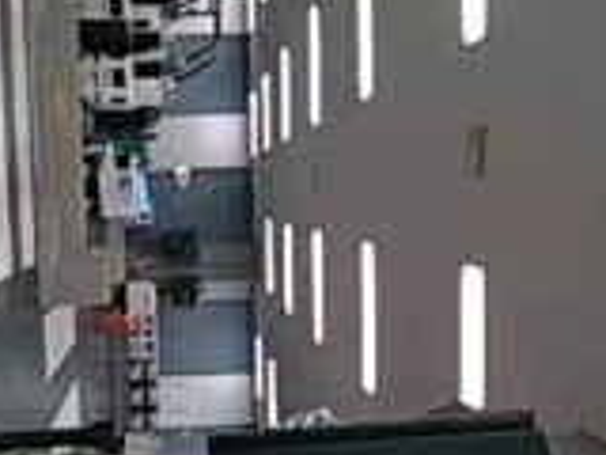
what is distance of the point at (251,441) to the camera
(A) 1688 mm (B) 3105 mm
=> (A)
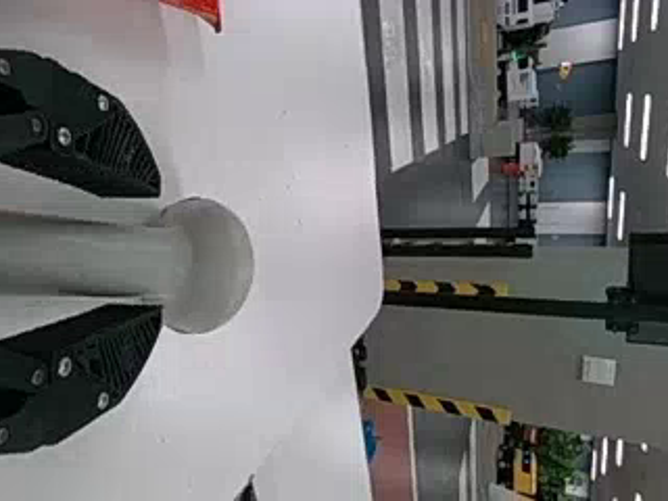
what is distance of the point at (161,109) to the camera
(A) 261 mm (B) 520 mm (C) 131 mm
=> (A)
